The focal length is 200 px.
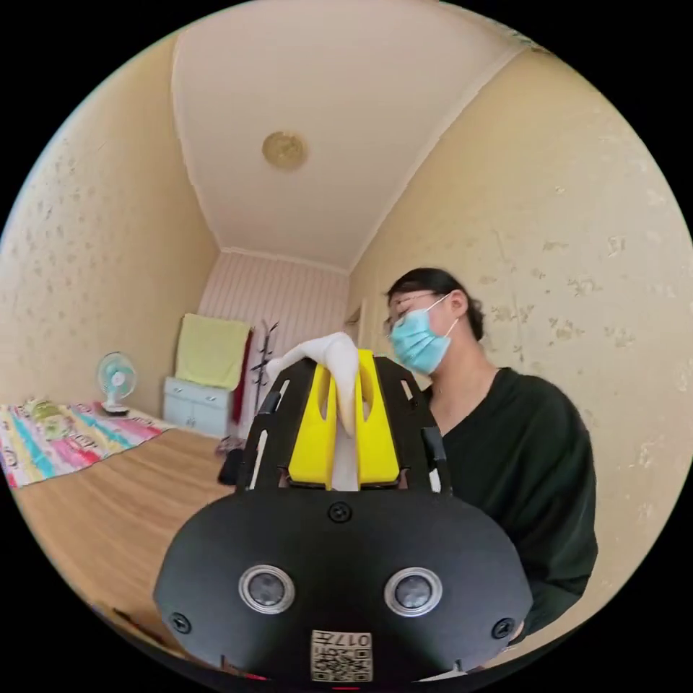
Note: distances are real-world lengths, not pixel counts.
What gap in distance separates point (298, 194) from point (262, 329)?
201.1cm

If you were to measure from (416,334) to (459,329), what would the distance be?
8.7 cm

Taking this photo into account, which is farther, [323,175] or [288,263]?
[288,263]

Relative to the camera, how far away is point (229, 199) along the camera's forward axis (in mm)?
1934

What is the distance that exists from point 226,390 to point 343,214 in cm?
273.0

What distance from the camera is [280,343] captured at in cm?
308.7

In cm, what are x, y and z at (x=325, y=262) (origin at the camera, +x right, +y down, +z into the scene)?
(-39.5, -160.6, 333.1)

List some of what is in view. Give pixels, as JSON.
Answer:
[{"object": "white long sleeve", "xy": [333, 355]}, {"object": "person", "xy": [520, 462]}]

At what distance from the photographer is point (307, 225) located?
8.158 ft

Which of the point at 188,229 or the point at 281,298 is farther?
the point at 281,298

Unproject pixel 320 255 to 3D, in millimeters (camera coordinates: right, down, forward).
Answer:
(-463, -1658, 3150)

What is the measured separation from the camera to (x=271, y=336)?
10.026 ft

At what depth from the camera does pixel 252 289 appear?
10.071 ft

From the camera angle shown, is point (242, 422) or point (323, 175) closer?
point (323, 175)

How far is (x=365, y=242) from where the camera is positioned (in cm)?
275.5

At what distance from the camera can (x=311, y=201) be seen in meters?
2.06

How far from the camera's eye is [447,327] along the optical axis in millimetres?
355

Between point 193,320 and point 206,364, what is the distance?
2.256 ft
